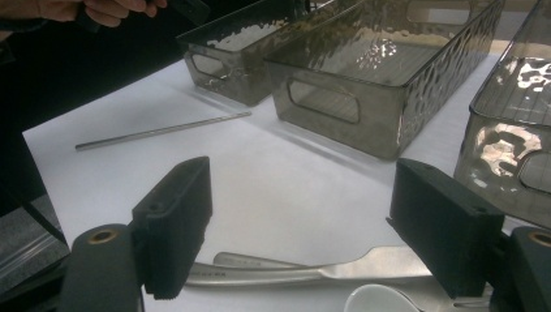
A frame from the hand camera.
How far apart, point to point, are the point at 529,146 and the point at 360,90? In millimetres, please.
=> 113
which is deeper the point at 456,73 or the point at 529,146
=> point at 456,73
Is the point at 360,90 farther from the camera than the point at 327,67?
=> No
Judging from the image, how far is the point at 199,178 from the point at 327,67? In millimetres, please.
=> 334
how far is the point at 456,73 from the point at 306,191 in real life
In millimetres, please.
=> 204
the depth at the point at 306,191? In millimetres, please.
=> 251
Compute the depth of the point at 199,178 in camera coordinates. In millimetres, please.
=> 88
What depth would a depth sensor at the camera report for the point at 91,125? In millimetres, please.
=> 424
